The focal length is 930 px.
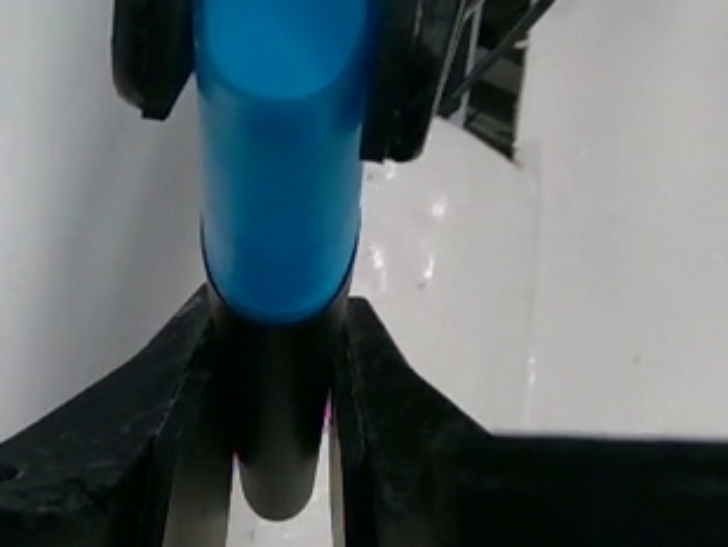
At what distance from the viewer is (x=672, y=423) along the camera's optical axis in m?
0.507

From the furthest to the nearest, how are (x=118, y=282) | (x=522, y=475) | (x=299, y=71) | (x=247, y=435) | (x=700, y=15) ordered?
(x=700, y=15) → (x=118, y=282) → (x=247, y=435) → (x=299, y=71) → (x=522, y=475)

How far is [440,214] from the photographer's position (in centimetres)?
46.3

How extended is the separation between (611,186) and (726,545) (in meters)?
0.522

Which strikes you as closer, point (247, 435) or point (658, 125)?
point (247, 435)

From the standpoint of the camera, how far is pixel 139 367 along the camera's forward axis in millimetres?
107

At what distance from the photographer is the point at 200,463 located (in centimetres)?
9.6

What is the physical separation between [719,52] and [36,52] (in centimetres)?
45.4

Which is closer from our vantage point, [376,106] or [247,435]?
[376,106]

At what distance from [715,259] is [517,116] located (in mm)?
154

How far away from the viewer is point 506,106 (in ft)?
1.683

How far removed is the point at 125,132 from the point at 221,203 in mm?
314

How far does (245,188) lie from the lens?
0.297 feet

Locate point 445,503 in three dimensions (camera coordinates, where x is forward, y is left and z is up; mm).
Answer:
(34, -3, -8)

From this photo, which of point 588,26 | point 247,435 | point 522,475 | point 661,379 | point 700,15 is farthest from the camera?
point 700,15

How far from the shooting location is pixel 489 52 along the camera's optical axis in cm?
49.3

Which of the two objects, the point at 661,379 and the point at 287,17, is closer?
the point at 287,17

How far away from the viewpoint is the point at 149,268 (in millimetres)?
380

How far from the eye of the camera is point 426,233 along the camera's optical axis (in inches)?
17.92

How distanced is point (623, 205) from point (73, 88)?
315 millimetres

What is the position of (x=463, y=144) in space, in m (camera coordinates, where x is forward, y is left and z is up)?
(0.485, -0.052, 0.068)

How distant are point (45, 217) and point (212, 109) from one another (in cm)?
30.0

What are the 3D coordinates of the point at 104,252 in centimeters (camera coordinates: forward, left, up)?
(37.2, 10.6, 0.9)
